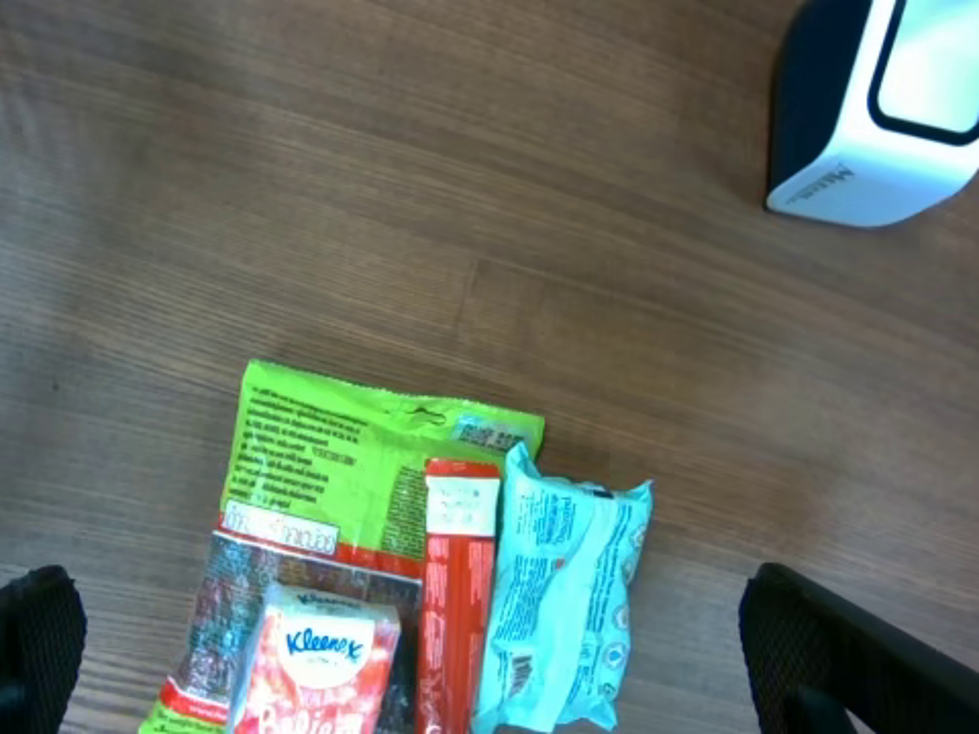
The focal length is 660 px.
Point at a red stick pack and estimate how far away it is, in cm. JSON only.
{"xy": [457, 559], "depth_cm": 28.2}
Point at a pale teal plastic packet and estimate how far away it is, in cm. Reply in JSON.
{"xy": [570, 522], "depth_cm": 28.8}
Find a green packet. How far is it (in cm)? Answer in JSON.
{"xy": [339, 439], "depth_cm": 28.6}
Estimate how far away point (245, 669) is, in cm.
24.9
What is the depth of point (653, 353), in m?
0.347
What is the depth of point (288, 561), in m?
0.272
